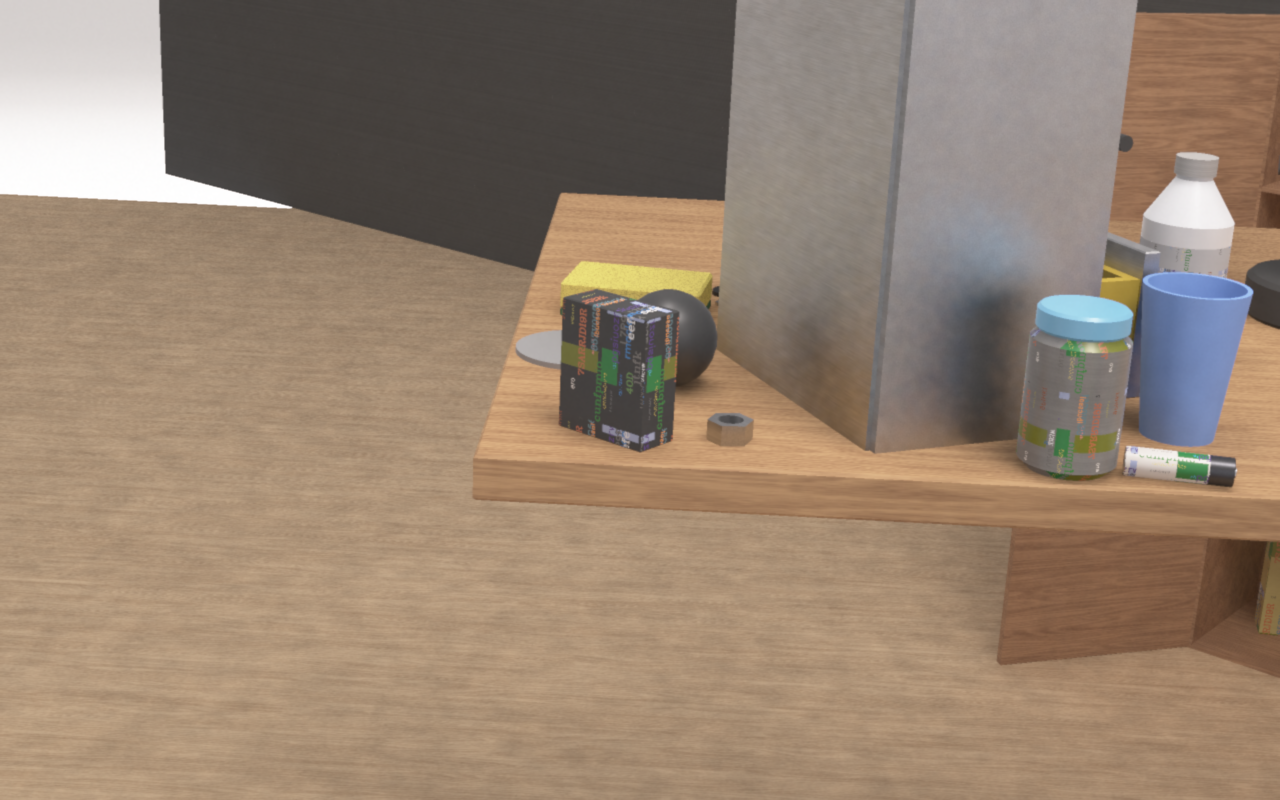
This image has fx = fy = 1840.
1. How far is the box at pixel x=618, y=369 from where the picture was taken?
Around 113 centimetres.
2. In this image, is the battery at pixel x=1179, y=466 over 80 centimetres away from the camera? (yes/no)
Yes.
3. How far does the jar at pixel x=1075, y=387 lie from the point of view of this shot?
Around 109 centimetres.
